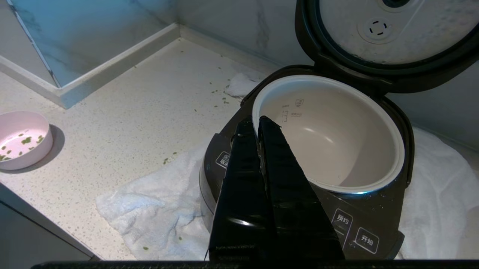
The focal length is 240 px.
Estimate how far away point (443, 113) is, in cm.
49.5
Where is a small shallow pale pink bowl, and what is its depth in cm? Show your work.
Pixel: (25, 133)
Edge pixels: (26, 111), (26, 167)
Apparent size = 167 - 111 = 56 px
Real size ≈ 10.7 cm
Distance = focal length * real size / apparent size = 240 * 10.7 / 56 = 45.9 cm
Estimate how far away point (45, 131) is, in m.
0.45
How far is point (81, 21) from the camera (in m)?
0.47
